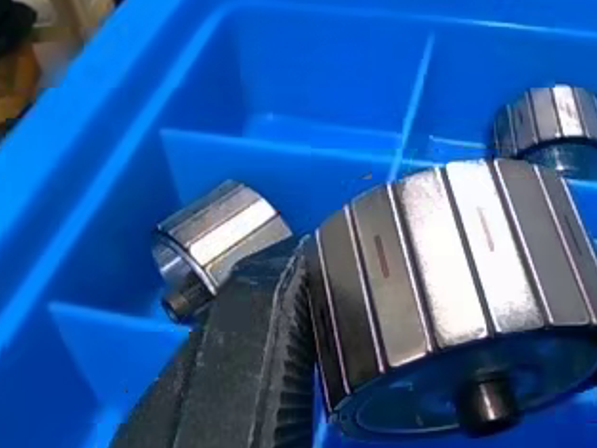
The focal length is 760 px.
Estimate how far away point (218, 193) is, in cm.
15.7
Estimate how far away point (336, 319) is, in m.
0.085
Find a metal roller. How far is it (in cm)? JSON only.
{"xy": [468, 311], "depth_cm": 7.7}
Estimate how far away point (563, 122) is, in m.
0.166
